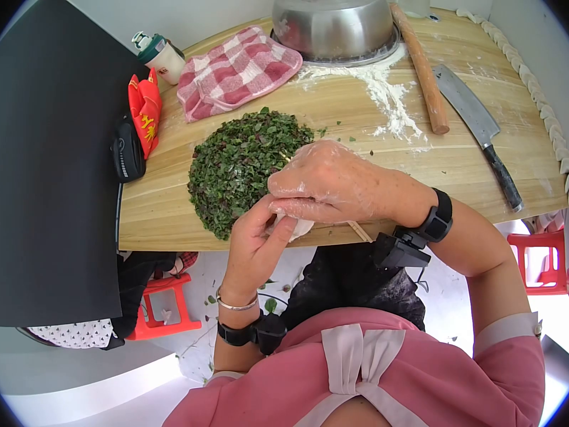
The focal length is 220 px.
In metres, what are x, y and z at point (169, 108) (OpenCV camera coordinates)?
(-0.289, -0.265, 0.451)

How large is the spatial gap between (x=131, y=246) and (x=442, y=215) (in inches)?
22.78

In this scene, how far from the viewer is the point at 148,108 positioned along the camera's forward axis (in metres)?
0.34

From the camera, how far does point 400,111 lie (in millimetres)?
287

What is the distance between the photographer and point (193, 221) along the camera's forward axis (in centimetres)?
36.6

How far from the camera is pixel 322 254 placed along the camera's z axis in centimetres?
50.5

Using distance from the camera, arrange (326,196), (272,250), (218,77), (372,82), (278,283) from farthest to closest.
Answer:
(278,283) > (218,77) > (372,82) > (272,250) > (326,196)

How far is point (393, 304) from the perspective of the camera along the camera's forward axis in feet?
1.22

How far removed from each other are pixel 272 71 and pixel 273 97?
0.06 m

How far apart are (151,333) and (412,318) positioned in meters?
1.05

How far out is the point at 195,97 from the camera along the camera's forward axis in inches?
15.86

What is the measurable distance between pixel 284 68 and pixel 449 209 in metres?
0.36

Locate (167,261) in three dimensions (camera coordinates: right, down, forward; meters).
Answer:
(-0.556, 0.230, 0.920)

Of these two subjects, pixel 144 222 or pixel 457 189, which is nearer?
pixel 457 189

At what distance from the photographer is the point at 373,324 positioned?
1.053 ft

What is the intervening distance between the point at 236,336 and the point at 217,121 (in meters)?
0.38

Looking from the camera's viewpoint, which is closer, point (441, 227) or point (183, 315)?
point (441, 227)

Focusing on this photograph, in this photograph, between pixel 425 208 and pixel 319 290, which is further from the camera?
pixel 319 290

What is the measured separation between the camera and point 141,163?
16.54 inches

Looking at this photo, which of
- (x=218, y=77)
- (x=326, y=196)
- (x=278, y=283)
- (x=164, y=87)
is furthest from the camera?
(x=278, y=283)

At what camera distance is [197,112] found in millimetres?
396

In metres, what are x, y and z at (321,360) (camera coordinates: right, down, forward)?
(0.045, 0.177, 0.219)

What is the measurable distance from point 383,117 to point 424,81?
10.8 cm
